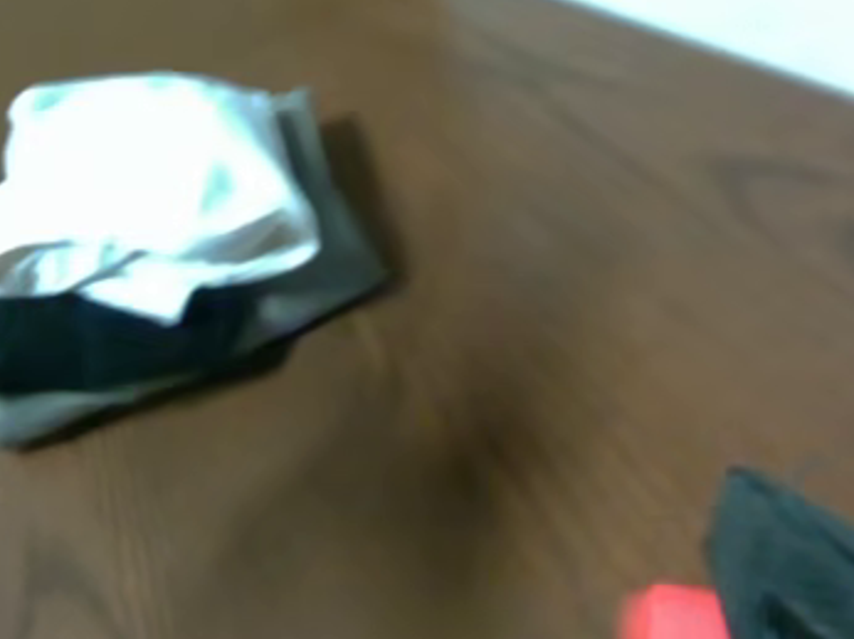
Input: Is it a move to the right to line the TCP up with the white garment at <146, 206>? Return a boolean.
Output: false
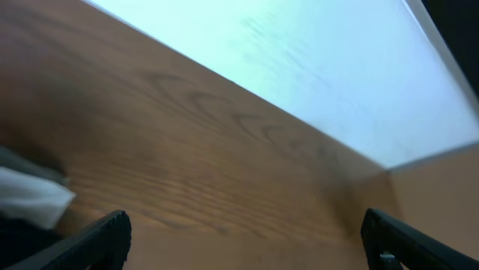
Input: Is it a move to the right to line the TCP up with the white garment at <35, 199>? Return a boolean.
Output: false
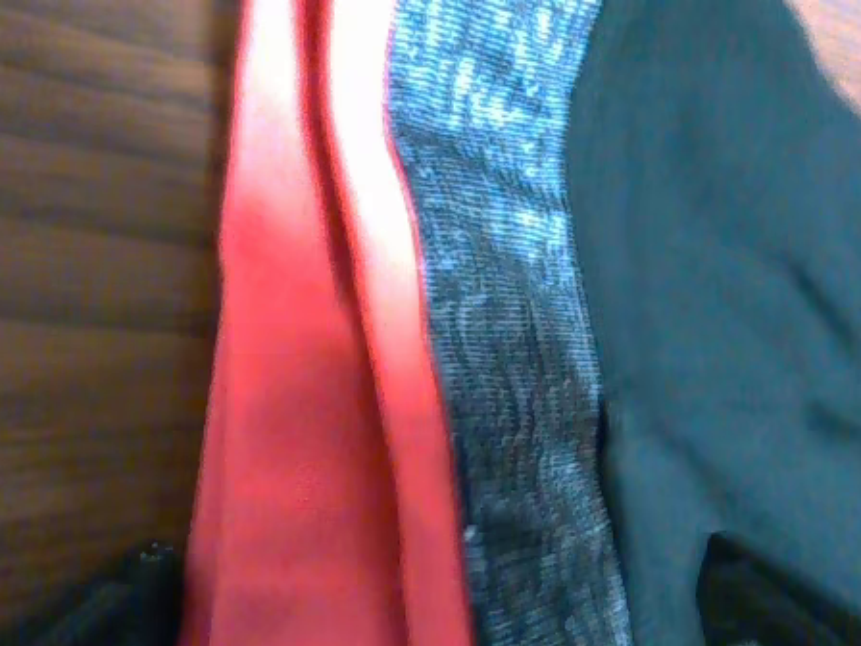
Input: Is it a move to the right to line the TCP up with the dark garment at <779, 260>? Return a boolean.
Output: true
